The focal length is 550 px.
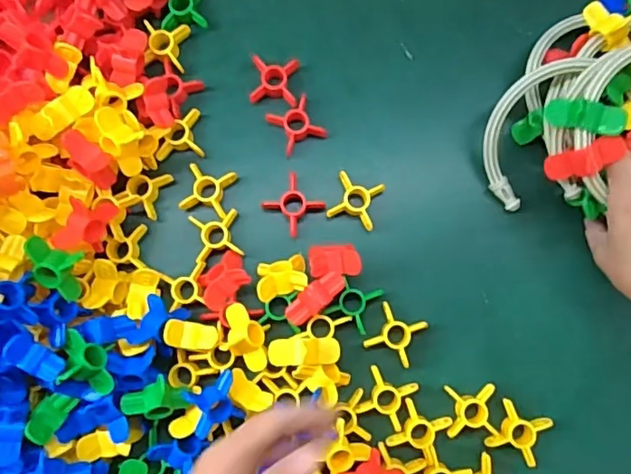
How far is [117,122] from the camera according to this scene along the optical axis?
43.7 cm

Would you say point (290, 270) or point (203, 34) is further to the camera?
point (203, 34)

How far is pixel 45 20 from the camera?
1.563ft

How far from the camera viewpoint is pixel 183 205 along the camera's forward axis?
48.2cm

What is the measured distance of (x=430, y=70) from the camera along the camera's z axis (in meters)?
0.51

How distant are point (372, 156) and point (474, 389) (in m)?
0.22

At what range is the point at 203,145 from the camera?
0.50m

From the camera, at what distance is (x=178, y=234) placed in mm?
502

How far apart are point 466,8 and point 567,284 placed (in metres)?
0.27

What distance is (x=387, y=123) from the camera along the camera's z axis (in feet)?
1.65

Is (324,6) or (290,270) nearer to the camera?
(290,270)

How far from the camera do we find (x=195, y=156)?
504 millimetres

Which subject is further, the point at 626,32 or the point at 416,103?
the point at 416,103

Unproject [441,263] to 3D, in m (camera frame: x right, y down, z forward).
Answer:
(0.112, 0.024, 0.491)

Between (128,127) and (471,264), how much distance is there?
31.0 cm

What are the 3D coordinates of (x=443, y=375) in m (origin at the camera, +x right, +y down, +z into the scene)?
(0.110, 0.120, 0.478)

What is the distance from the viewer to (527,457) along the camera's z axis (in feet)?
1.48

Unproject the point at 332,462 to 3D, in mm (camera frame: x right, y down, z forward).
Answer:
(13, 178, 436)

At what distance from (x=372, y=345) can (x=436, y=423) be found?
0.269 ft

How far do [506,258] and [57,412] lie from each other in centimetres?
38.8

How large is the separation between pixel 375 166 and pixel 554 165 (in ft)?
0.49
